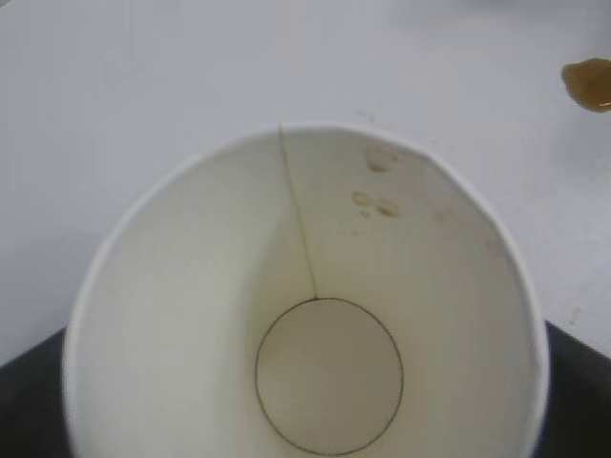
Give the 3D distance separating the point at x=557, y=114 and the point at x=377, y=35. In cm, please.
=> That's roughly 9.2 cm.
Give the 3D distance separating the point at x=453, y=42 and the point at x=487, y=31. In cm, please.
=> That's roughly 1.7 cm.
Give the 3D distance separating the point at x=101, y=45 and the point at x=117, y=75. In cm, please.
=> That's roughly 2.3 cm.
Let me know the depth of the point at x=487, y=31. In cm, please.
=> Around 24.0 cm.
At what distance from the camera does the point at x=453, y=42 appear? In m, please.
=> That's 0.239 m.
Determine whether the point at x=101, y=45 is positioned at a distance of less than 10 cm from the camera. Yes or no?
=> no
